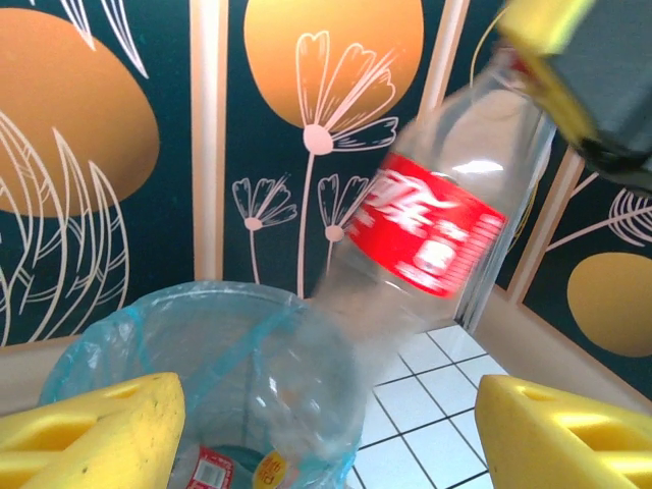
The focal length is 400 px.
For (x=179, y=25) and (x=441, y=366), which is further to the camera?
(x=441, y=366)

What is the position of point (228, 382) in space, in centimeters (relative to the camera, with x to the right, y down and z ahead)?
(-12.3, 17.4, 51.6)

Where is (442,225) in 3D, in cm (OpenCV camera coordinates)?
(5.0, -0.9, 16.8)

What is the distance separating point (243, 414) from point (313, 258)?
0.28 metres

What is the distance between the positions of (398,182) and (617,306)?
698 millimetres

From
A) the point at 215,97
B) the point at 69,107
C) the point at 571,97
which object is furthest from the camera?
the point at 215,97

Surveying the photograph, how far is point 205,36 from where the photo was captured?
0.47 meters

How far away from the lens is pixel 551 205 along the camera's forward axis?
0.77 m

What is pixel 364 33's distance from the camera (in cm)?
54.5

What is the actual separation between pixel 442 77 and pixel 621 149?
1.798ft

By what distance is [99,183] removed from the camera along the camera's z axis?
503 millimetres

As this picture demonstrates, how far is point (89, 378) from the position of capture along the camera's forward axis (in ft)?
1.15

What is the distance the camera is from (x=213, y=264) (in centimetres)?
63.0

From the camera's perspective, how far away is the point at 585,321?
727mm

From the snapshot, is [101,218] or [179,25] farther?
[101,218]

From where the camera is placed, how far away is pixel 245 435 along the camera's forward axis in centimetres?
56.1

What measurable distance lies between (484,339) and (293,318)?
653 millimetres
